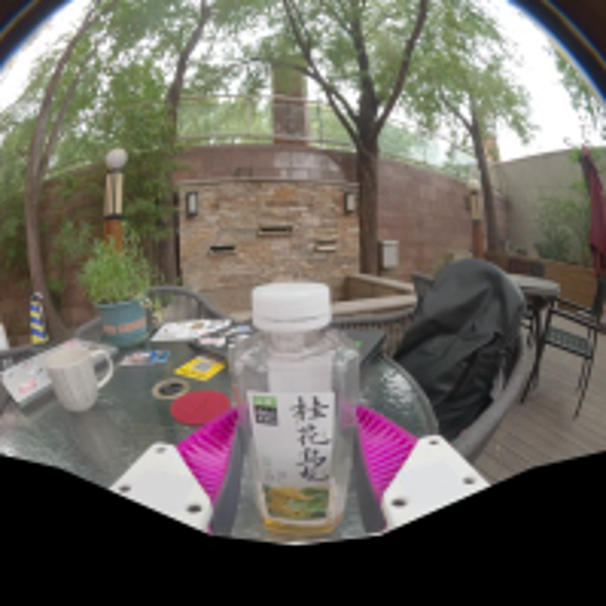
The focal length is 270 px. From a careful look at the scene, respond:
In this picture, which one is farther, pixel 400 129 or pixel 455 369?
pixel 400 129

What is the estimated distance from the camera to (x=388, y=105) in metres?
2.952

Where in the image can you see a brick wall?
[260,223]

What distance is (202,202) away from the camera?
298.6cm

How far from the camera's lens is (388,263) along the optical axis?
4.233 meters

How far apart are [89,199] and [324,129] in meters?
3.487

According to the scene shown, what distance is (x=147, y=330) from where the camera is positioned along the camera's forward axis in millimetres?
625

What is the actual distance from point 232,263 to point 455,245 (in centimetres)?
442.7

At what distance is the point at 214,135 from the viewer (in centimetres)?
302.2

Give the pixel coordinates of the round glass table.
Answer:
(47, 421)

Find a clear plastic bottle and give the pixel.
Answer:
(293, 421)

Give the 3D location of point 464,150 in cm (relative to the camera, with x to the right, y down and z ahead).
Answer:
(342.7, -319.7, 409.9)

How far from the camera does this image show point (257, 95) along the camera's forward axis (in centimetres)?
306.0

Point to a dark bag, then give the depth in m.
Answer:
(464, 342), 0.469 m

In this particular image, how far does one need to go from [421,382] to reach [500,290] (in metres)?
0.263

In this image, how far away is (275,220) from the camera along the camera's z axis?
335.3 centimetres

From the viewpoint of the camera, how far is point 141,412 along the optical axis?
0.301 meters

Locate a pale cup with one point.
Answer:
(80,373)

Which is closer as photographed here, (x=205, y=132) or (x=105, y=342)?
(x=105, y=342)

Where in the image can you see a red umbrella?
(604,232)

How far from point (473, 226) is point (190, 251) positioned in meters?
4.224

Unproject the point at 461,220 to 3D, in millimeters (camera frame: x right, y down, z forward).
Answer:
(3428, -1767, 4801)

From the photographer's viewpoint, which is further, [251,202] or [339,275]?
[339,275]
